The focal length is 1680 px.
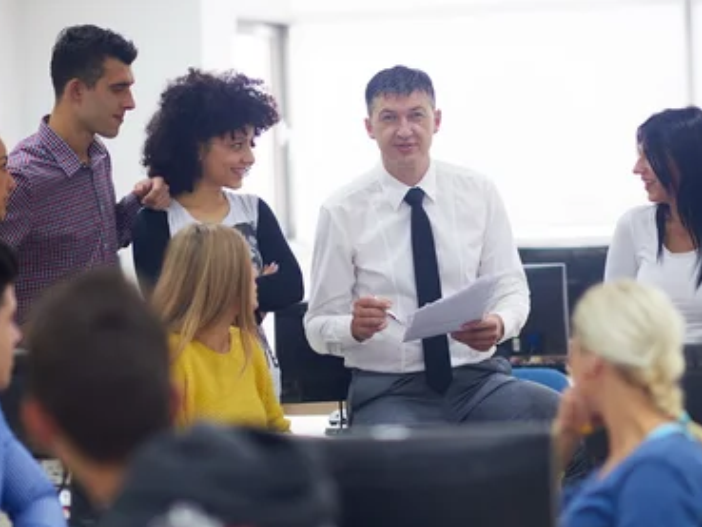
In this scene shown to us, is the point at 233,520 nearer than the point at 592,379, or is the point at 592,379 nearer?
the point at 233,520

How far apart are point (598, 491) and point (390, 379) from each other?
193 cm

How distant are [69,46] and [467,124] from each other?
4304mm

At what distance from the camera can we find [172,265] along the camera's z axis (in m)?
4.15

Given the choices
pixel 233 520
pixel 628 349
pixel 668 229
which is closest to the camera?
pixel 233 520

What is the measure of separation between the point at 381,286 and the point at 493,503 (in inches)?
99.2

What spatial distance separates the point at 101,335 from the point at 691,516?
4.17ft

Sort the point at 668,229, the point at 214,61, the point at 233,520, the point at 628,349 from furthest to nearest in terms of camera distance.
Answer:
the point at 214,61 → the point at 668,229 → the point at 628,349 → the point at 233,520

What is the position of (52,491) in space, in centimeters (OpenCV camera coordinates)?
(-59, 45, 329)

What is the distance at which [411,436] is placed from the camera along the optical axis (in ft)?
7.40

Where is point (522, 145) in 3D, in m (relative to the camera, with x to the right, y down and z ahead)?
(0.92, -0.63, 9.00)

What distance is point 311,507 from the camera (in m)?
1.57

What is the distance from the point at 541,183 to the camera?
8.98 m

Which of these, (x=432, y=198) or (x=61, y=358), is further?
(x=432, y=198)

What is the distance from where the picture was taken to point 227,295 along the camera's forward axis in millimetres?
4141

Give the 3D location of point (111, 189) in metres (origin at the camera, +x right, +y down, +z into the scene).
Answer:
(-0.72, -0.22, 5.08)

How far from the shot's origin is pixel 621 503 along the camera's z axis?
2706 millimetres

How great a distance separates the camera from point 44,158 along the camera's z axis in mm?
4897

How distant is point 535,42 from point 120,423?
7.51 m

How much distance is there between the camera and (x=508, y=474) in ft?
7.39

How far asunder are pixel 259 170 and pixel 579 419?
614 centimetres

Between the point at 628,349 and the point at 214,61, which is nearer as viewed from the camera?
the point at 628,349

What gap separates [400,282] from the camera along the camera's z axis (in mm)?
4745
